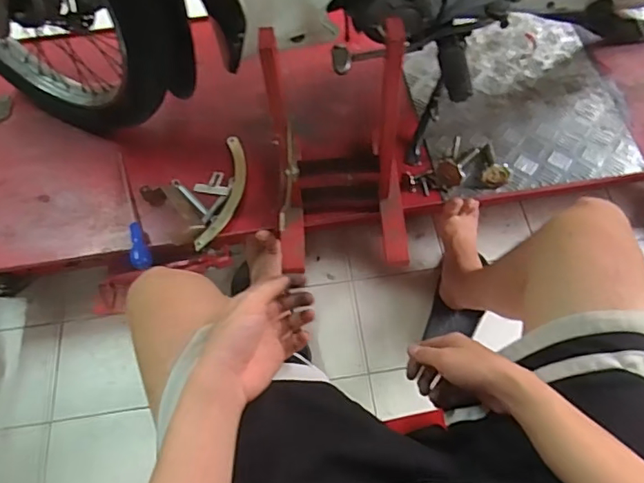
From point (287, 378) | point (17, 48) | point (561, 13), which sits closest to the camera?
point (287, 378)

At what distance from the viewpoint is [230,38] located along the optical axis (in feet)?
2.501

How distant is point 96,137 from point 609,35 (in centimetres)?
104.5

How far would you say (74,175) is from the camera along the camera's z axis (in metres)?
1.026

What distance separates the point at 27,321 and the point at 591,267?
103.0cm

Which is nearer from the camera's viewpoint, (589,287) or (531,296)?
(589,287)

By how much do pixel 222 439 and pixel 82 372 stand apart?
74.3 cm

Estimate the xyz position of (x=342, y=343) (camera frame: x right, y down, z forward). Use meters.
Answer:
(0.039, 0.198, 1.040)

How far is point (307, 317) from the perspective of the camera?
528 mm

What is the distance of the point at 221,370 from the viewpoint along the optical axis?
0.438m

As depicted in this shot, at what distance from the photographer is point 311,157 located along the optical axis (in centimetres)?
101.9

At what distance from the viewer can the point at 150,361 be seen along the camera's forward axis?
1.710ft

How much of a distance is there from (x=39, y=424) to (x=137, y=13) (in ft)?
2.431

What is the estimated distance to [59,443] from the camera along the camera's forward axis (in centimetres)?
98.5

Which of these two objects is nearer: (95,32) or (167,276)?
(167,276)

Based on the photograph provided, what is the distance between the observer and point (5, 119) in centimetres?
109.6

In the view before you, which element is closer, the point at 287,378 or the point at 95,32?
the point at 287,378

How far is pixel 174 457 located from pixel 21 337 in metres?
0.827

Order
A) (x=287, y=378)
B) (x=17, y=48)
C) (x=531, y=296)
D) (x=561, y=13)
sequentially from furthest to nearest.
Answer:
(x=17, y=48), (x=561, y=13), (x=531, y=296), (x=287, y=378)

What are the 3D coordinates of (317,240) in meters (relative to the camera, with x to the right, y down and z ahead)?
(-0.008, -0.003, 1.132)

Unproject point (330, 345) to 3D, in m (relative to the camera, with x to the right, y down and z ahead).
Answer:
(0.018, 0.201, 1.036)

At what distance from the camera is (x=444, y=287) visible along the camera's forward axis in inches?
39.59

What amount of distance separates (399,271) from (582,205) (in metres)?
0.557
